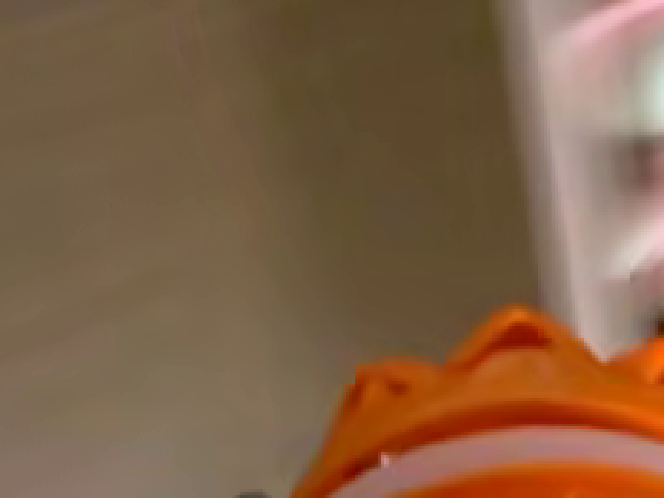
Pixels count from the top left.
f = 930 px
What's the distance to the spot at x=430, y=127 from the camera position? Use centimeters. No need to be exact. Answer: The camera is 28 cm from the spot at x=430, y=127.
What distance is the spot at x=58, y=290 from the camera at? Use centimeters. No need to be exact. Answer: 30 cm from the camera.
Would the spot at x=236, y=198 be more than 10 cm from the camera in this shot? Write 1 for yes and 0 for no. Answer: 1
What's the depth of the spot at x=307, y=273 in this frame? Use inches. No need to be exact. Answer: I'd estimate 12 in.
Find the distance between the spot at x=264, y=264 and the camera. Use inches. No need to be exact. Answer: Around 12 in.
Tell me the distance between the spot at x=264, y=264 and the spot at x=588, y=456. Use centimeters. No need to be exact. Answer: Somewhere around 22 cm.
